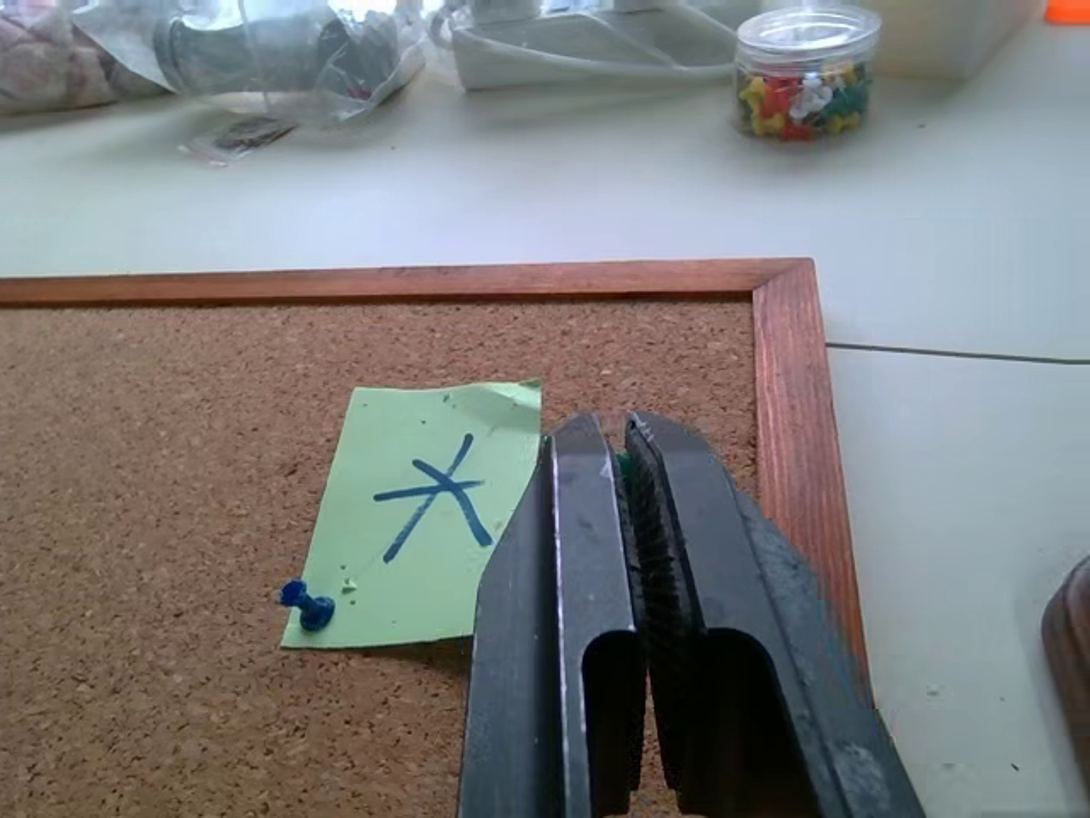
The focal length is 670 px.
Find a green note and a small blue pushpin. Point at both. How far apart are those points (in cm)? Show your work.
Green note: pixel (426, 513), depth ≈ 16.1 cm
Small blue pushpin: pixel (307, 604), depth ≈ 14.1 cm
Difference across the image ≈ 2.7 cm
Depth difference = 16.1 − 14.1 = 2.0 cm
Total distance = √(difference across the image² + depth difference²) = √(2.7² + 2.0²) = 3.4 cm
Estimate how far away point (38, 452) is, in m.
0.204
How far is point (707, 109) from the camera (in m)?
0.329
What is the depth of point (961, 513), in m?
0.147
